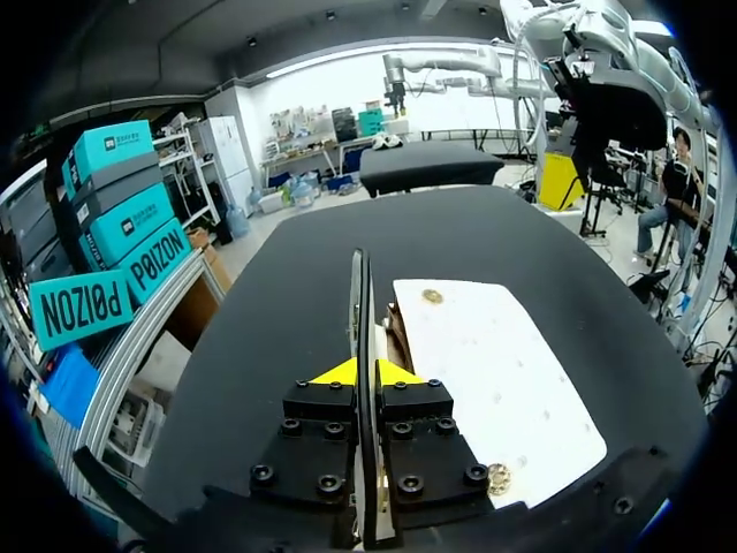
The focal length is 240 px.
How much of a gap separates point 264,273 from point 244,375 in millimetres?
248

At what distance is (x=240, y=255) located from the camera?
2.903 m

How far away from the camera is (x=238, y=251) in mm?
3020

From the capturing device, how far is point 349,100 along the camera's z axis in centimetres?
405.2

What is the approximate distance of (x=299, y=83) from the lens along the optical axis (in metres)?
3.856

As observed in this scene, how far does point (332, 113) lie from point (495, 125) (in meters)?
3.330

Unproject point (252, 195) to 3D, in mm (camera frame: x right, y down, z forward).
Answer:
(-2178, -1494, 4080)

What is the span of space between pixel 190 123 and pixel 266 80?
218.3 cm

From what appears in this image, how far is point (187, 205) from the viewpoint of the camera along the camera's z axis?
270.9 cm

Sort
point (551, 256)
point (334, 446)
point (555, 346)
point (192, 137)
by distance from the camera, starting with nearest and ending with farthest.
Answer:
1. point (334, 446)
2. point (555, 346)
3. point (551, 256)
4. point (192, 137)

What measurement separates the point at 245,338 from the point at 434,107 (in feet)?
16.543

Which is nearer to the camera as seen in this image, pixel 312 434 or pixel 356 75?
pixel 312 434

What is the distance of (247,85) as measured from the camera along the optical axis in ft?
12.057

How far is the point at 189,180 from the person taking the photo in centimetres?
283.9

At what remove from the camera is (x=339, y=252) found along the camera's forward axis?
0.472 metres

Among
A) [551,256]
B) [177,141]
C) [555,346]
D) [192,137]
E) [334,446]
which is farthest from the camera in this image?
[192,137]

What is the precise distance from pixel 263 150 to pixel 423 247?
17.479 ft

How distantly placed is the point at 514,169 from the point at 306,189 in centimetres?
361.7

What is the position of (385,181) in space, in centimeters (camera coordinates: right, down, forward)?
(7.6, -41.3, 103.0)

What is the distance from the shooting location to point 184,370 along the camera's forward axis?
0.896 ft

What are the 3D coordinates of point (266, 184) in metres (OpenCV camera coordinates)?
(-2.054, -1.811, 4.411)

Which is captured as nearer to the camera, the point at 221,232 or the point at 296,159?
the point at 221,232
